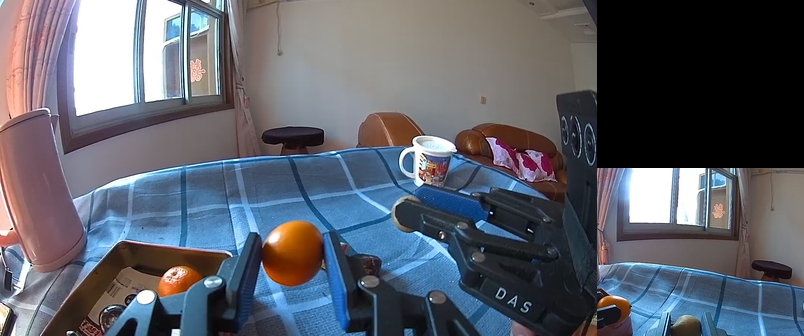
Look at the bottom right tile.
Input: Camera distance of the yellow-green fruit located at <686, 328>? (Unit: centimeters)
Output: The camera is 10.8 cm from the yellow-green fruit located at <686, 328>.
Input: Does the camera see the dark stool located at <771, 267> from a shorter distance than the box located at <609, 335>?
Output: Nope.
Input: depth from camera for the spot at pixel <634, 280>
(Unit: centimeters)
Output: Depth: 43.4 cm.
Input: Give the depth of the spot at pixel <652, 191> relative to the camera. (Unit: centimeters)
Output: The depth is 138.6 cm.
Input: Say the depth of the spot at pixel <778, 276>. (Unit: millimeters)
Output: Maybe 1793 mm.
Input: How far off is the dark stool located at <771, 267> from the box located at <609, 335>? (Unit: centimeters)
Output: It comes to 195.7 cm.
